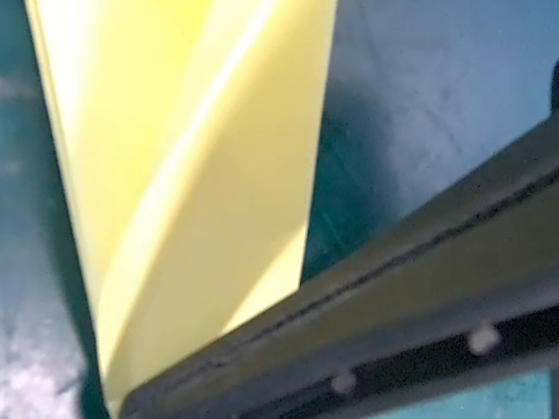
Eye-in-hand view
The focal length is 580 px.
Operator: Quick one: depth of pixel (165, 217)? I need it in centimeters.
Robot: About 8.6 centimeters.
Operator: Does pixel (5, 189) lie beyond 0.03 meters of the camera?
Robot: Yes.
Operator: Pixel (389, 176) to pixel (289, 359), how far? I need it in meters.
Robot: My estimate is 0.061 meters.
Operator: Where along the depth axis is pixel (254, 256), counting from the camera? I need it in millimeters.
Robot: It's about 99 millimeters away.
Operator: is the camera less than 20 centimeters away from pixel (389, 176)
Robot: Yes.
